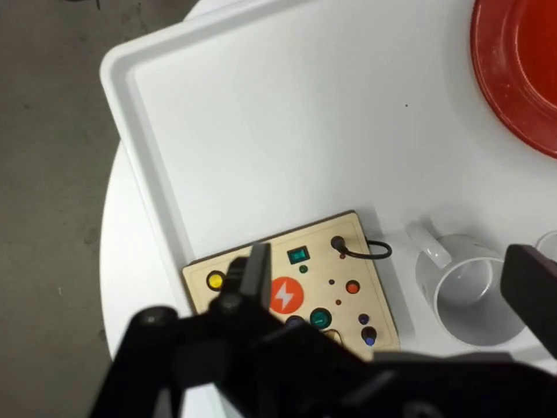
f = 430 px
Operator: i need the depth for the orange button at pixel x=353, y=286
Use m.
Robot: 0.429 meters or so.
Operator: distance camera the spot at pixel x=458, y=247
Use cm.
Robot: Its depth is about 38.7 centimeters.
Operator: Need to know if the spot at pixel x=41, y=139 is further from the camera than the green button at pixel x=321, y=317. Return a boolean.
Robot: true
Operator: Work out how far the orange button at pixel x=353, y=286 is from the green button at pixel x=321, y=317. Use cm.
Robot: It's about 4.7 centimeters.
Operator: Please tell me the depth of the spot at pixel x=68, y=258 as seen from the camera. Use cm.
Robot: Roughly 146.5 centimeters from the viewpoint.
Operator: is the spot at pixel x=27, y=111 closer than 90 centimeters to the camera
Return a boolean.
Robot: false
